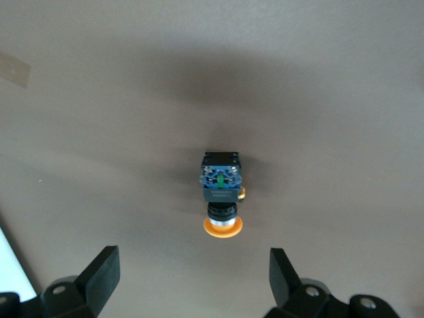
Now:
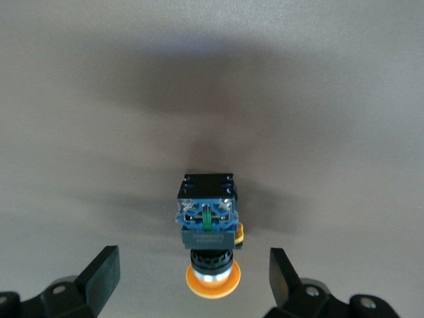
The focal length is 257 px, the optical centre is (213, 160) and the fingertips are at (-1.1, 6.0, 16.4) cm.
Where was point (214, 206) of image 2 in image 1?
[226, 171]
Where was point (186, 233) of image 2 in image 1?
[206, 190]
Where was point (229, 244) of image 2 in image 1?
[235, 198]
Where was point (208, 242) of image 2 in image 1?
[221, 197]
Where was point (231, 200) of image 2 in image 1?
[236, 167]
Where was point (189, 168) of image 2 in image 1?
[208, 147]
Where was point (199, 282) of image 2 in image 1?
[213, 227]
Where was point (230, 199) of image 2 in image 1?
[236, 166]
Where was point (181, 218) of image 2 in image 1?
[203, 179]
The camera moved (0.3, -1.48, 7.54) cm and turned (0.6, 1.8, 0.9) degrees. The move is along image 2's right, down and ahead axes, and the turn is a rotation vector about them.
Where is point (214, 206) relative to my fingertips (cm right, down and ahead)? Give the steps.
Match in image 1: (226, 171)
Lens distortion: small
With the camera's turn undone = (226, 171) rotated by (-0.6, -1.8, -0.9) degrees = (218, 174)
Disparity in y = 174 − 206 = -32 px
Pixels from centre = 174 − 160 = 14 px
Depth = (focal length × move down − pixels from centre × move ahead) / disparity = (257 × (-1.48) − 14 × 7.54) / (-32) = (-380.36 − 105.56) / (-32) = -485.92 / (-32) = 15.2 cm
Right of the camera = (x − centre x) × depth / focal length = (214 − 213) × 15.2 / 257 = 0.1 cm
Down from the camera = (y − centre y) × depth / focal length = (206 − 160) × 15.2 / 257 = 2.7 cm
Offset = (right, down, depth) − fingertips = (0.1, 2.7, 15.2) − (-1.1, 6.0, 16.4) = (1.2, -3.3, -1.2) cm
Between the fingers? no
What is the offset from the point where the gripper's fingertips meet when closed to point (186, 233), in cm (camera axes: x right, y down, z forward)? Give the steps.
Match in image 1: (206, 190)
Lens distortion: small
With the camera's turn undone = (206, 190) rotated by (-0.6, -1.8, -0.9) degrees = (198, 193)
Disparity in y = 193 − 233 = -40 px
Pixels from centre = 193 − 160 = 33 px
Depth = (focal length × move down − pixels from centre × move ahead) / disparity = (257 × (-1.48) − 33 × 7.54) / (-40) = (-380.36 − 248.82) / (-40) = -629.18 / (-40) = 15.7 cm
Right of the camera = (x − centre x) × depth / focal length = (186 − 213) × 15.7 / 257 = -1.6 cm
Down from the camera = (y − centre y) × depth / focal length = (233 − 160) × 15.7 / 257 = 4.5 cm
Offset = (right, down, depth) − fingertips = (-1.6, 4.5, 15.7) − (-1.1, 6.0, 16.4) = (-0.5, -1.5, -0.7) cm
Between the fingers? maybe
